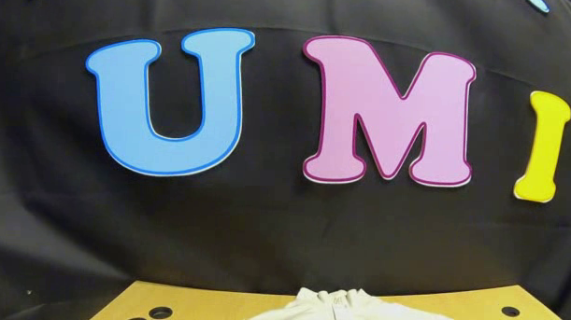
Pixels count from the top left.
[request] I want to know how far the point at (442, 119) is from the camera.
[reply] approx. 49.2 centimeters
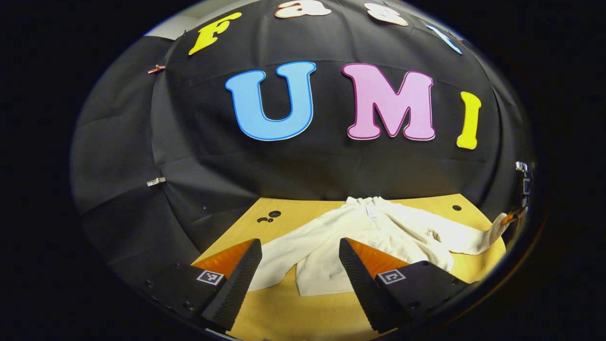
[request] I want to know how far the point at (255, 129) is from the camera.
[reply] approx. 52.2 centimeters
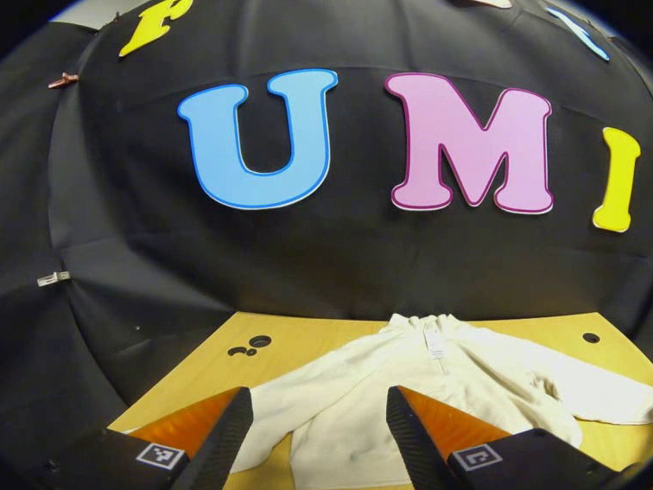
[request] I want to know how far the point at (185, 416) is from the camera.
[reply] approx. 9.2 centimeters
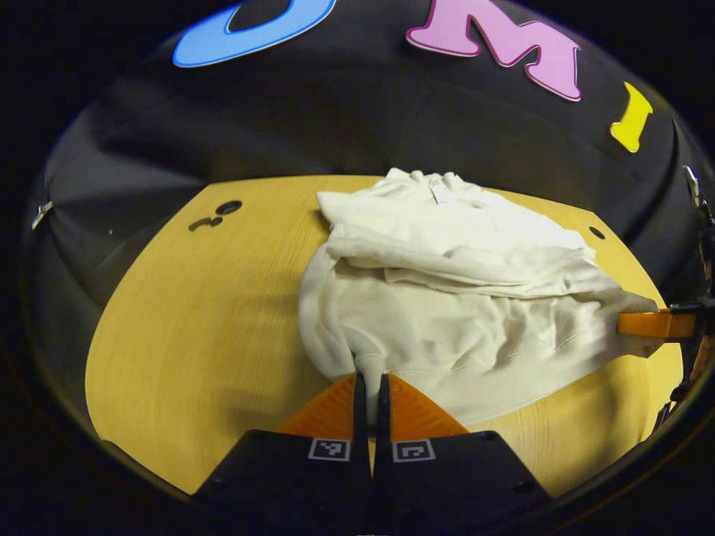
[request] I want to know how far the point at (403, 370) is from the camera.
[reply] approx. 15.3 centimeters
